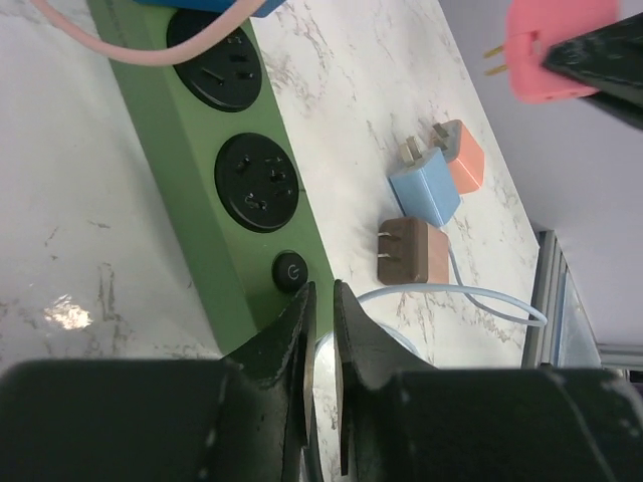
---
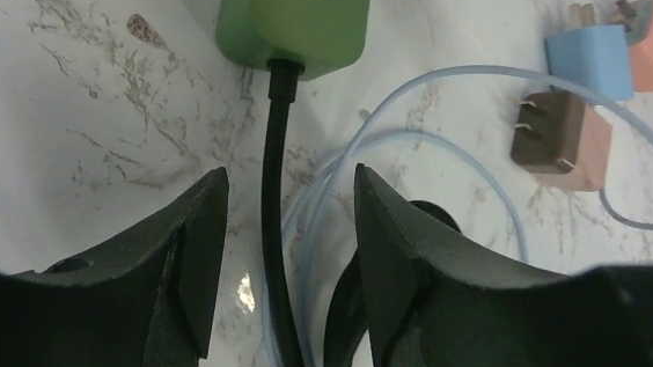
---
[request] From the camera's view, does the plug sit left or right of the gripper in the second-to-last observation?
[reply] Right
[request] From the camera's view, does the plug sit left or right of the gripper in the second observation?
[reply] Right
